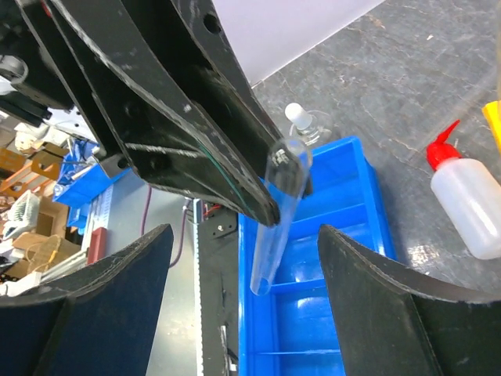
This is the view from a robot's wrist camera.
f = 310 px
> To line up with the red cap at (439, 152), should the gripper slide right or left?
right
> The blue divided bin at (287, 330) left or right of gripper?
right
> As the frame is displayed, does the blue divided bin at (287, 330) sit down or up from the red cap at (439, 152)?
down
